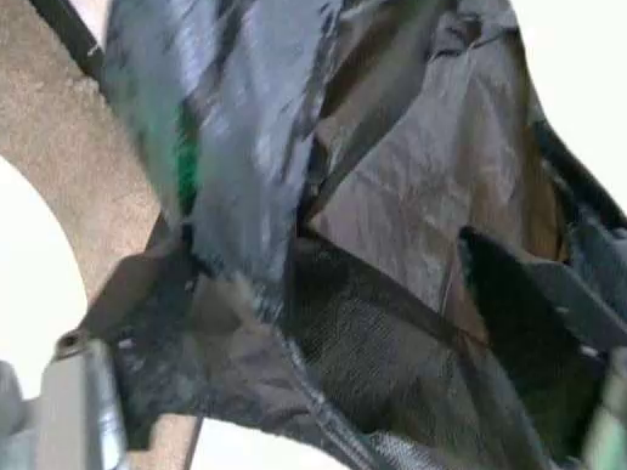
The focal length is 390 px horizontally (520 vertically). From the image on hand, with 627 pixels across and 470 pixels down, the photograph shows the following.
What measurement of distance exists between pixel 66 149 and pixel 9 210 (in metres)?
0.347

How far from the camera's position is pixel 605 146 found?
1.266 ft

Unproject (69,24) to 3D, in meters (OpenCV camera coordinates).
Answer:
(-0.301, -0.195, 0.473)

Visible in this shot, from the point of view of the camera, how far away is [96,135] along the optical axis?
0.566 metres

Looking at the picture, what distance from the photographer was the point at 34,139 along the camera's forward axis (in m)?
0.482

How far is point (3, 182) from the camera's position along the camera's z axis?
21.2 cm

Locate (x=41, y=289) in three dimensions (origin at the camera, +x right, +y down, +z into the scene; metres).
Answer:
(-0.183, 0.028, 0.255)

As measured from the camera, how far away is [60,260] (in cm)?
24.4

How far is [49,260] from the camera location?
0.244 metres

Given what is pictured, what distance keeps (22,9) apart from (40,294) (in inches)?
13.40

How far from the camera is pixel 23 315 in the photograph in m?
0.268

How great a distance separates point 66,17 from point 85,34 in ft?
0.078

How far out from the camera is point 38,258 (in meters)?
0.244

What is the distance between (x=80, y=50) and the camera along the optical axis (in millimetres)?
500

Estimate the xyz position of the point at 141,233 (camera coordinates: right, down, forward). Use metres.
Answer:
(-0.297, -0.001, 0.665)

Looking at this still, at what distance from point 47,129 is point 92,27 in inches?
4.73
